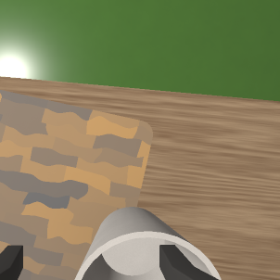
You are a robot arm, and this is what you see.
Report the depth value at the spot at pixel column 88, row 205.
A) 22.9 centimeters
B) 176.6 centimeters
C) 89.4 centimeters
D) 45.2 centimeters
A)
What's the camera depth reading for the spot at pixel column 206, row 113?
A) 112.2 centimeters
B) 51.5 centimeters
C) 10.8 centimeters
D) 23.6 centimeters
D)
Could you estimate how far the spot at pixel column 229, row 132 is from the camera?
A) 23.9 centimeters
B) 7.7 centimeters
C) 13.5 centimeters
A)
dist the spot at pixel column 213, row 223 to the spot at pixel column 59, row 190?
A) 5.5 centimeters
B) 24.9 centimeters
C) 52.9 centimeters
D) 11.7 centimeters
D)
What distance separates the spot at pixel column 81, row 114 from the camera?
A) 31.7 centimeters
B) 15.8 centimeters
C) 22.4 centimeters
C)
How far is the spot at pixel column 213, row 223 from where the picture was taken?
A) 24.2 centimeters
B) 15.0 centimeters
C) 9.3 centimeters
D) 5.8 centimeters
A)
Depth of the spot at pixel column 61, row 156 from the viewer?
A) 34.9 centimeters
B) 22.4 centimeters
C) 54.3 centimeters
B)
